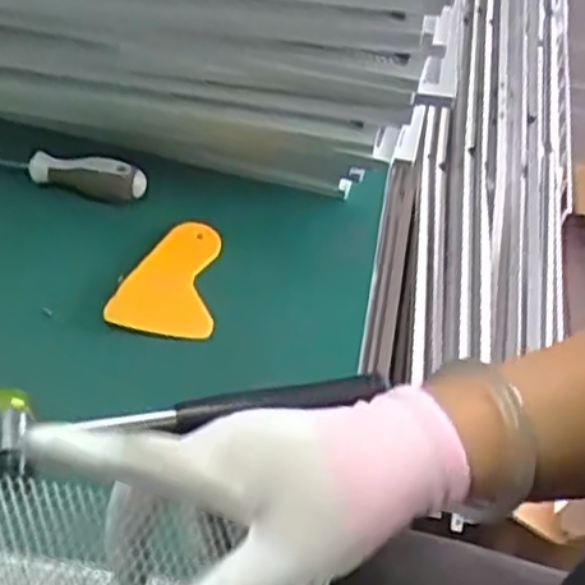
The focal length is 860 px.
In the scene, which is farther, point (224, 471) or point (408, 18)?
point (408, 18)

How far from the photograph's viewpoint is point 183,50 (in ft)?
1.782

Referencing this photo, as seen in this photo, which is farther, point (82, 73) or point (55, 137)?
point (55, 137)

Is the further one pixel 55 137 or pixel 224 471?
pixel 55 137

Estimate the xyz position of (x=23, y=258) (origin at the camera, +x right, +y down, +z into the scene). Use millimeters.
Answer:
(-190, -24, 602)

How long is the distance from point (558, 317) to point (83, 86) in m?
0.718

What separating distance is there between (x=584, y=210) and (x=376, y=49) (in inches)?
30.65

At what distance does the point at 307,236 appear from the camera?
659 mm

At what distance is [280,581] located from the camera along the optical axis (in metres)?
0.351

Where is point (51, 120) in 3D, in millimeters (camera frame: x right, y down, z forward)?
(-182, -129, 651)

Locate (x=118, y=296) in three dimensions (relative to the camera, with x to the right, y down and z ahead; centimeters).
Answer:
(-11.5, 0.3, 56.6)

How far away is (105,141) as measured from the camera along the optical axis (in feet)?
2.173

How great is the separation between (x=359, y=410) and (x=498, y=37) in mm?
855

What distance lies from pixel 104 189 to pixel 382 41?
0.229 m

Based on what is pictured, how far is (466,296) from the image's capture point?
3.493ft

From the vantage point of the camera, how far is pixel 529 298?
103.3 centimetres

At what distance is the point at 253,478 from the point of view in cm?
34.8

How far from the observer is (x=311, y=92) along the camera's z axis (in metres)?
0.558

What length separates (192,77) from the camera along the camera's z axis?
1.840ft

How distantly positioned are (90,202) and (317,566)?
1.217 feet

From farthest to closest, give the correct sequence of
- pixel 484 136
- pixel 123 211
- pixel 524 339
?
pixel 524 339
pixel 484 136
pixel 123 211

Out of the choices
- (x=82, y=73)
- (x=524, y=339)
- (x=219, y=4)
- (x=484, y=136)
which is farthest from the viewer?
(x=524, y=339)

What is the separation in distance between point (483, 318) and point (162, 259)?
54.3 centimetres
